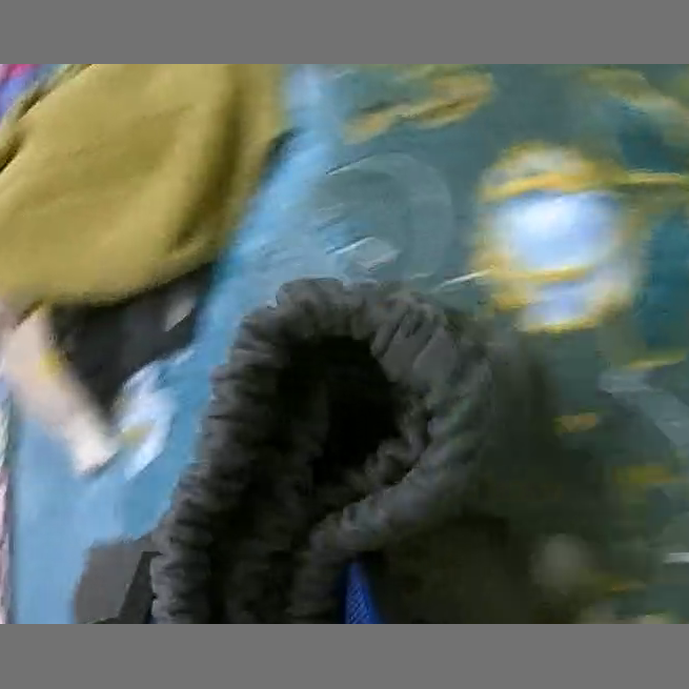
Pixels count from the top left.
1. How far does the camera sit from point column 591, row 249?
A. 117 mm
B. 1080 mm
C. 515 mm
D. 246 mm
D.
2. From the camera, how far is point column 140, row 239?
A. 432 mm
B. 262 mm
A.
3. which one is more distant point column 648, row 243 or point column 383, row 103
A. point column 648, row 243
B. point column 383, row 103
B.
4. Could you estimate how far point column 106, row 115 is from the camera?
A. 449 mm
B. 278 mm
A.
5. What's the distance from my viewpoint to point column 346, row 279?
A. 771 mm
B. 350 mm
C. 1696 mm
B.
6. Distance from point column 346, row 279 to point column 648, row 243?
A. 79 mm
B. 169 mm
B.
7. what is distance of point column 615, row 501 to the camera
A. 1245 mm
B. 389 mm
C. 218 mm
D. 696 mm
C.
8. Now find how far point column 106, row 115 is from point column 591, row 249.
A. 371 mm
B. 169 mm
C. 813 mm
A.
